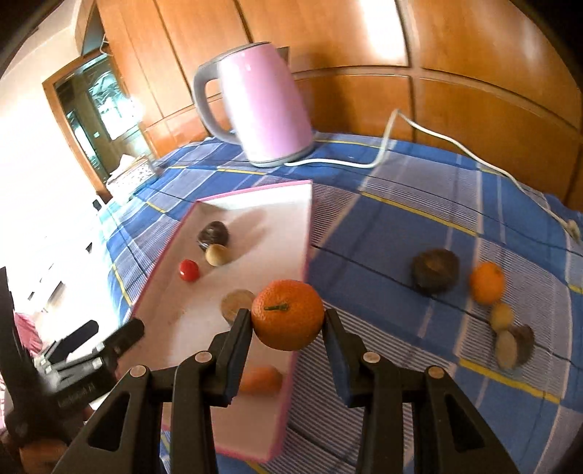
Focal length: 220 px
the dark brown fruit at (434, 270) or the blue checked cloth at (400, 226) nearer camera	dark brown fruit
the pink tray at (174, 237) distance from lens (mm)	285
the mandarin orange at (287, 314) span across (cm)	3.7
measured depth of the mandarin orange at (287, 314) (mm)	104
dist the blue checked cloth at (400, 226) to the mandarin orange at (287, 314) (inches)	7.7
